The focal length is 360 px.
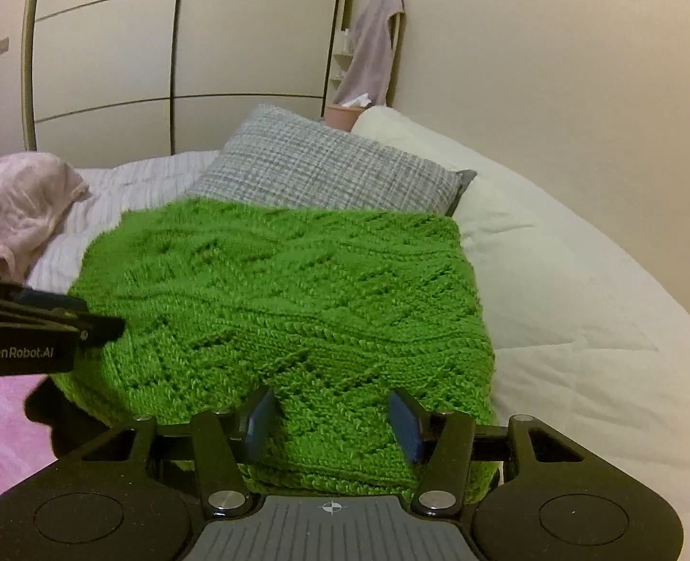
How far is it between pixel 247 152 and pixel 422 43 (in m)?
0.76

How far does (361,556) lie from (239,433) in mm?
53

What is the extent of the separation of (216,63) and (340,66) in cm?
64.5

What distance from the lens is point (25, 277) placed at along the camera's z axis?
42.3 centimetres

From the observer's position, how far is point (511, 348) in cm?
36.5

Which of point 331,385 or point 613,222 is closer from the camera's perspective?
point 331,385

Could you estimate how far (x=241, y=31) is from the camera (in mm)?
1458

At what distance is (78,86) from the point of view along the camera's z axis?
4.273 feet

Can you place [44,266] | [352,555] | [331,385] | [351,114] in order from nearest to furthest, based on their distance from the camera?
[352,555], [331,385], [44,266], [351,114]

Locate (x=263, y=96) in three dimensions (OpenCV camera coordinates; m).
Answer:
(-0.417, -0.984, 1.689)

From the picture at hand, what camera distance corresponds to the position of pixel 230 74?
1.57 metres

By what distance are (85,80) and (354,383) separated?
2116 millimetres

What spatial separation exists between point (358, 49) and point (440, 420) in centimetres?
147.1

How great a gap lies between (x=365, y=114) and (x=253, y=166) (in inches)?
25.20

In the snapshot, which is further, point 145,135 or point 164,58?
point 145,135

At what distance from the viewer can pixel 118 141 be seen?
61.50 inches

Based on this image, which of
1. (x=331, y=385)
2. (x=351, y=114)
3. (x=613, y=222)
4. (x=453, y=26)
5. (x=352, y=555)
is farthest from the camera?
(x=351, y=114)

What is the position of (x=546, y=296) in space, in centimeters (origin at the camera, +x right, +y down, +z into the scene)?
(22.7, 1.3, 35.7)

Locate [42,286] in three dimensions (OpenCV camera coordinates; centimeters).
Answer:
(-48.9, -0.4, 42.7)

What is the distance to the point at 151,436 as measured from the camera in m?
0.07

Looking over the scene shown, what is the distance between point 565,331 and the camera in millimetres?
322

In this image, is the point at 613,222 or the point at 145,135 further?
the point at 145,135

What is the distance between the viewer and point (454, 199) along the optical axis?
0.54 metres
